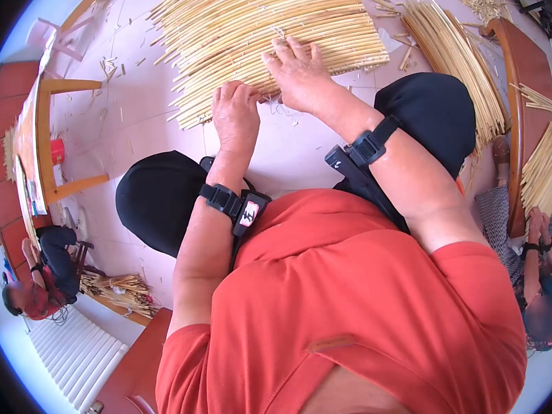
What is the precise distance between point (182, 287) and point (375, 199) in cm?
31.8

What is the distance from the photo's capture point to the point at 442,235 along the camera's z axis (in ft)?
0.588

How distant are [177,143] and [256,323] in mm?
747

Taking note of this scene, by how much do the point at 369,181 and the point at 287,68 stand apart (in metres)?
0.207

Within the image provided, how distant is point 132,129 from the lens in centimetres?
72.5

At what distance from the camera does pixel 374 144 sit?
9.09 inches

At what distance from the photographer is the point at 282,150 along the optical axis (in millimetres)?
678

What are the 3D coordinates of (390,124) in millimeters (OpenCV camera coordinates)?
(145, -105, 227)

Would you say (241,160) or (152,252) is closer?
(241,160)

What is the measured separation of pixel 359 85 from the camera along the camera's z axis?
1.818ft

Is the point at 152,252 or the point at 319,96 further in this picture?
the point at 152,252

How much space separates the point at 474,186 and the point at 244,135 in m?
0.900

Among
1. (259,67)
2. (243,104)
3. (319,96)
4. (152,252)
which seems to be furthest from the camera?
(152,252)

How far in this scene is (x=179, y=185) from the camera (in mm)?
372

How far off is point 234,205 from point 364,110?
0.233 metres

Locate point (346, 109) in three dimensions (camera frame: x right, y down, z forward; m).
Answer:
(0.085, -0.120, 0.230)

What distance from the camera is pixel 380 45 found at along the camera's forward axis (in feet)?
0.875

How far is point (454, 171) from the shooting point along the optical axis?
245 millimetres

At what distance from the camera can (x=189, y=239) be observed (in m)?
0.306

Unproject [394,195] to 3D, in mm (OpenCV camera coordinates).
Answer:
(161, -14, 258)

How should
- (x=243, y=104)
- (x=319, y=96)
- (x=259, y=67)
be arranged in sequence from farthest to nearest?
(x=259, y=67), (x=243, y=104), (x=319, y=96)

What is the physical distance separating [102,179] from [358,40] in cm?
124.5

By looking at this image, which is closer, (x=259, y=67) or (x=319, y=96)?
(x=319, y=96)
